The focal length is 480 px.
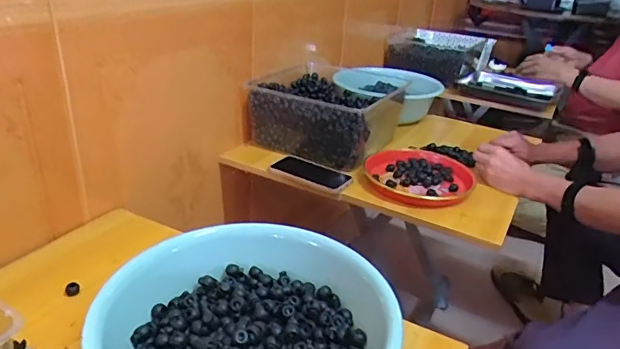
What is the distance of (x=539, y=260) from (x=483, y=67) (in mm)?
680

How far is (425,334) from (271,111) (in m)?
0.56

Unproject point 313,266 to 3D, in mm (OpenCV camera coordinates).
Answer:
(4, 115, 596)

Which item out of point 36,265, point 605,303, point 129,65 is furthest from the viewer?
point 605,303

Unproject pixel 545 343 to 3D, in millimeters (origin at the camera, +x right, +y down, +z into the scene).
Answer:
(381, 273, 769)

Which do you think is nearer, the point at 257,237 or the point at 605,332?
the point at 257,237

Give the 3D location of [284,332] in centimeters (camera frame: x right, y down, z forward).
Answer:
(-2.6, 16.5, 49.9)

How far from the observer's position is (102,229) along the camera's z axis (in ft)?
2.41

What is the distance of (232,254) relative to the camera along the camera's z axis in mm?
605

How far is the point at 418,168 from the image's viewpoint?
0.97 meters

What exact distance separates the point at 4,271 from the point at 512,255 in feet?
4.58

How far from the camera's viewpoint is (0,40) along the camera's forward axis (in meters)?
0.58

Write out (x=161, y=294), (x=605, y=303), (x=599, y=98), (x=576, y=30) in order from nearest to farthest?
(x=161, y=294), (x=605, y=303), (x=599, y=98), (x=576, y=30)

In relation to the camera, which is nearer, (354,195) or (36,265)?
(36,265)

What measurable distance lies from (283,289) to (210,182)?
18.46 inches

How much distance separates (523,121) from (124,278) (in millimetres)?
1388

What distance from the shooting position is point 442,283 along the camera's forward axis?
1280 millimetres

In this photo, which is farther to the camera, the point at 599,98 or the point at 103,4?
the point at 599,98

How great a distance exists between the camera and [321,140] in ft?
3.09

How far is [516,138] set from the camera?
0.99m

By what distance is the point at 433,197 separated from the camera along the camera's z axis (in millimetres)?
864

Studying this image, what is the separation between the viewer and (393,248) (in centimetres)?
123.7

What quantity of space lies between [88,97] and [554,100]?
1305 millimetres
